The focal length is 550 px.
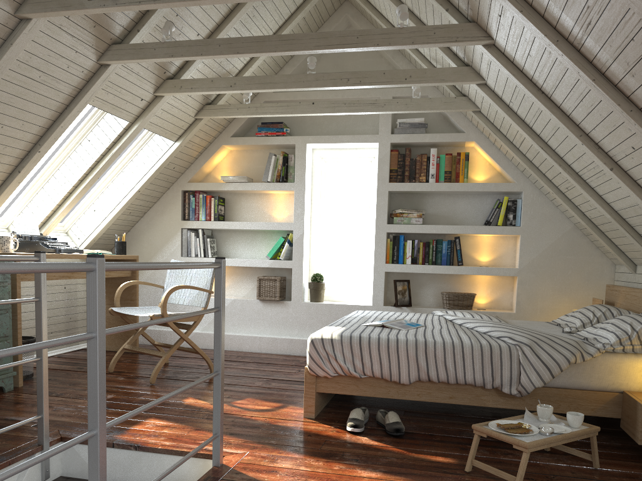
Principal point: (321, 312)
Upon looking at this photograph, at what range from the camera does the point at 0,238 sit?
332 cm

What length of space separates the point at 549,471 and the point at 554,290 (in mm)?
2333

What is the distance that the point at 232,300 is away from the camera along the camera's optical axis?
485 centimetres

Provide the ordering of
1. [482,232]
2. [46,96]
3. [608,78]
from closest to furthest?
1. [608,78]
2. [46,96]
3. [482,232]

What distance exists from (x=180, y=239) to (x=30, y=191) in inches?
51.9

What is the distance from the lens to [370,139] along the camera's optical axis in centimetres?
446

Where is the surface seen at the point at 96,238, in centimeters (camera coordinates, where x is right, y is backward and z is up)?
(-187, -460, 62)

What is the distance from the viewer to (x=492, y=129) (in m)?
3.80

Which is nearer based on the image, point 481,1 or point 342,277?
point 481,1

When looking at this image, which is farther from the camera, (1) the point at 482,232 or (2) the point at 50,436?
(1) the point at 482,232

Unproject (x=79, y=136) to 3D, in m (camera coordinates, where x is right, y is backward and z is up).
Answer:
(-1.65, -3.76, 1.20)

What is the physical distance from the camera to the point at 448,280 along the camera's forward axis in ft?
15.2

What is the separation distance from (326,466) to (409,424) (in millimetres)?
737

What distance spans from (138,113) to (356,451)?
2.71 metres

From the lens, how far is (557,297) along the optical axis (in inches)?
167

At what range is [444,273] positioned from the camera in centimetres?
442

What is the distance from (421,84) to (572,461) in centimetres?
224

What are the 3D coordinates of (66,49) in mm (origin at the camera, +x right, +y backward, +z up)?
(-1308, -2836, 1354)

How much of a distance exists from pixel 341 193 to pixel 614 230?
2274 mm

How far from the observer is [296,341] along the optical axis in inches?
184

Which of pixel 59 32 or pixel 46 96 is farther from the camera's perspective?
pixel 46 96

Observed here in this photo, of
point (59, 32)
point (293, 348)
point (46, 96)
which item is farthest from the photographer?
point (293, 348)

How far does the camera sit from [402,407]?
3133 millimetres
